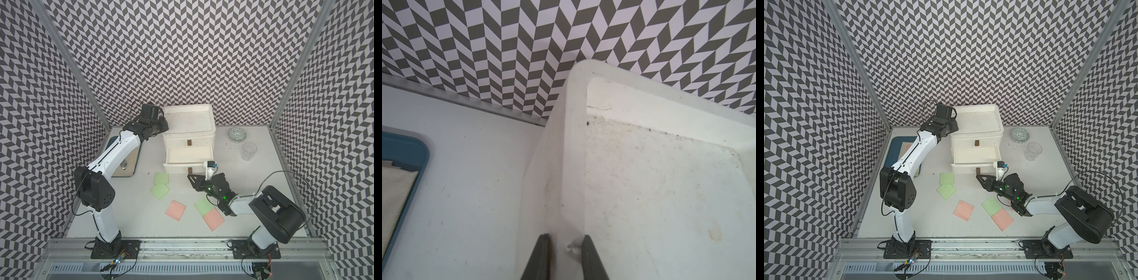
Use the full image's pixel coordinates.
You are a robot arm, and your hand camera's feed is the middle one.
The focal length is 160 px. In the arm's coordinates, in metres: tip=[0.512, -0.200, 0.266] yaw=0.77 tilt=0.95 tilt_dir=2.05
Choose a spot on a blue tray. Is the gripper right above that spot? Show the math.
Blue tray: pixel (382, 143)
Going straight down, the gripper lands at: (558, 237)
Gap right in the picture ~ -0.237 m
Gap up in the picture ~ 0.130 m
Picture right, in the arm's axes = (cos(yaw), sin(yaw)) = (cos(0.77), sin(0.77)) = (0.718, 0.696)
Picture up, in the arm's axes = (-sin(yaw), cos(yaw)) = (-0.696, 0.718)
Move = gap right * picture right + gap up * picture up = -0.237 * (0.718, 0.696) + 0.130 * (-0.696, 0.718) = (-0.261, -0.072) m
Target = tip + move = (0.512, -0.200) + (-0.261, -0.072) = (0.251, -0.272) m
Distance to move = sqrt((-0.261)**2 + (-0.072)**2) = 0.271 m
Lined up (within 0.02 m)? 0.271 >= 0.02, so no
